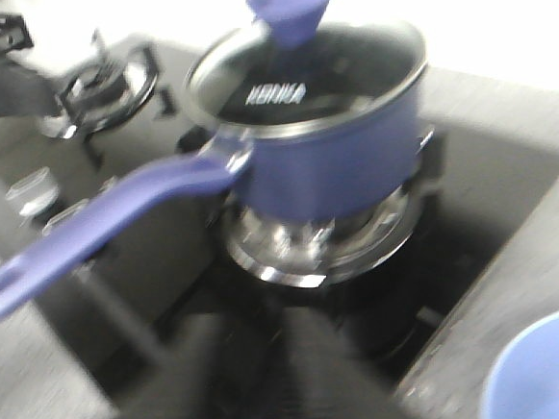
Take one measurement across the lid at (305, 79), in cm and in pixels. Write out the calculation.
Real span ≈ 15.9 cm
Endpoints: (186, 80), (415, 79)
Apparent span = √((415 - 186)² + (80 - 79)²) = 229 px
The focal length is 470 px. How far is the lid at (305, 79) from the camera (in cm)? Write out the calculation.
Distance = focal length · real span / apparent span = 470 · 15.9 / 229 = 32.6 cm
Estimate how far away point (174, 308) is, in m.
0.40
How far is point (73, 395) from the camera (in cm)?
36.0
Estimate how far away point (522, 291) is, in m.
0.34
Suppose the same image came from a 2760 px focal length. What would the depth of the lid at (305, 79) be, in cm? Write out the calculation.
Distance = focal length · real span / apparent span = 2760 · 15.9 / 229 = 191.6 cm
